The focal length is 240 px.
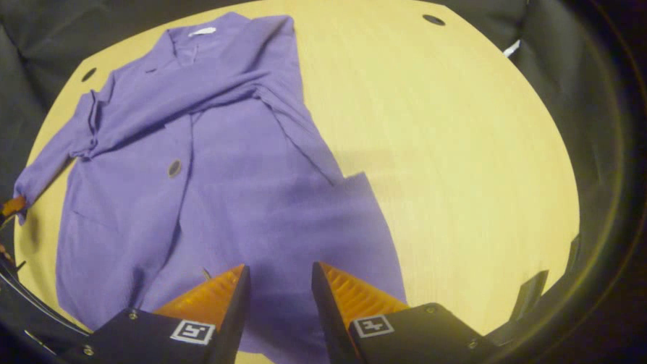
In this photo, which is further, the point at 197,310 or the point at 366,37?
the point at 366,37

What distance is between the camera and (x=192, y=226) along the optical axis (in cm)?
18.0

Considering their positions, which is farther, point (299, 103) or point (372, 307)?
point (299, 103)

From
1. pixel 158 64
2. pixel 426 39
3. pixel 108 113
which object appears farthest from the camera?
pixel 426 39

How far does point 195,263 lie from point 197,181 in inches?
3.54

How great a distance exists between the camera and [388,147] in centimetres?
22.9

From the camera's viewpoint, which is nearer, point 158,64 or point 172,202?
point 172,202

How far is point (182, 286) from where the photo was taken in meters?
0.17

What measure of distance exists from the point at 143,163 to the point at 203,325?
0.746 ft

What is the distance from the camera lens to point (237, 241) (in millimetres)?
183

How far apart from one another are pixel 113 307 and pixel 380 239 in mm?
279

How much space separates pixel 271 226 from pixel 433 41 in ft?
1.47

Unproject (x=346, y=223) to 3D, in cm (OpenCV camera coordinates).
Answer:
(2.0, 3.9, 18.9)

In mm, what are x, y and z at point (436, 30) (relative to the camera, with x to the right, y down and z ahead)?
(271, -351, 352)

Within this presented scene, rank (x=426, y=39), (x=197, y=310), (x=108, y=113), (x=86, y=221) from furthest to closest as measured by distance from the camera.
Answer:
1. (x=426, y=39)
2. (x=108, y=113)
3. (x=86, y=221)
4. (x=197, y=310)

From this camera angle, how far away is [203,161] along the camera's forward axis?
0.21 meters

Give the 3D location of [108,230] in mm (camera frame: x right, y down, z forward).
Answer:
(-230, 71, 168)

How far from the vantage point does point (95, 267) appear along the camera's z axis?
14.6 cm

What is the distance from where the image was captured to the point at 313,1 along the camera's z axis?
0.39 metres

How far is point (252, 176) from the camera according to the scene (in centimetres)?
20.7

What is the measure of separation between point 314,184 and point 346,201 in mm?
34

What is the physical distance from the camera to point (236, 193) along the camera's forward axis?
20.1 cm

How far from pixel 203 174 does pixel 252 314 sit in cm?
15.5
